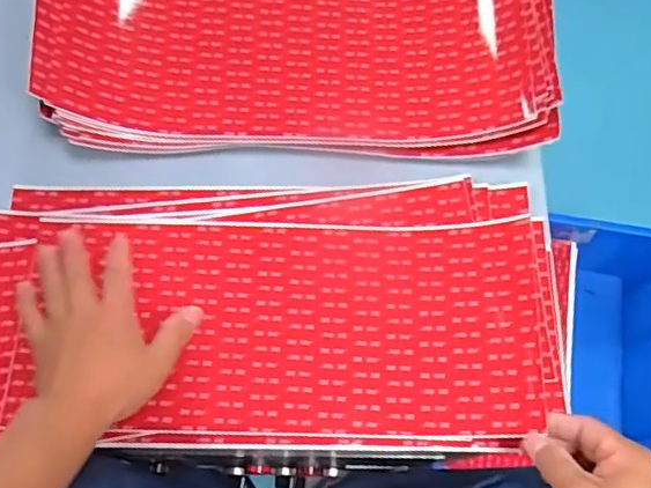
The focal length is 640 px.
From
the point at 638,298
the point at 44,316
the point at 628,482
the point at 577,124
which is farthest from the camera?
the point at 577,124

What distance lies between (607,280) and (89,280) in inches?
39.33

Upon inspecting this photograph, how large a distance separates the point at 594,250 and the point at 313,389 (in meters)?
0.901

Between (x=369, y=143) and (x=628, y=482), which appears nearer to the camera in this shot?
(x=628, y=482)

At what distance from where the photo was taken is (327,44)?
0.616 metres

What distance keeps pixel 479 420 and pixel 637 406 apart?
2.285ft

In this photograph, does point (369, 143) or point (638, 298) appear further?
point (638, 298)

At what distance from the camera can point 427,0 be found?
0.630m

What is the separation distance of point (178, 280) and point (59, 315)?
9.7 cm

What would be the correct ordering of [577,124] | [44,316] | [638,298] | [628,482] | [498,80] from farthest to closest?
[577,124] > [638,298] > [498,80] > [44,316] > [628,482]

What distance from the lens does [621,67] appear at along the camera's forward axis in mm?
1660

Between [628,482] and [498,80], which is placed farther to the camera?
[498,80]

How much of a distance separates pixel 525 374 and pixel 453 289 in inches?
3.61

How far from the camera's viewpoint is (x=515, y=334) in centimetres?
50.8

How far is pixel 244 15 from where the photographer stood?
62.6cm

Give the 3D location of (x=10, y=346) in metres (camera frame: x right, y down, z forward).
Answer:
(-0.254, 0.083, 0.525)

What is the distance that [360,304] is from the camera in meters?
0.547

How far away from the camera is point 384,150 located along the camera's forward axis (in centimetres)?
58.5

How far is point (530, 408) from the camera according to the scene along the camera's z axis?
18.90 inches

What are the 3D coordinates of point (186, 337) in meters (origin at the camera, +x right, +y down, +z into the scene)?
(-0.111, 0.075, 0.518)

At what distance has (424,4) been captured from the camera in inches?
24.78

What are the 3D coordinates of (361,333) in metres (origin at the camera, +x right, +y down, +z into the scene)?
(0.031, 0.075, 0.537)

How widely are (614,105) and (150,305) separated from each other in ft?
4.980
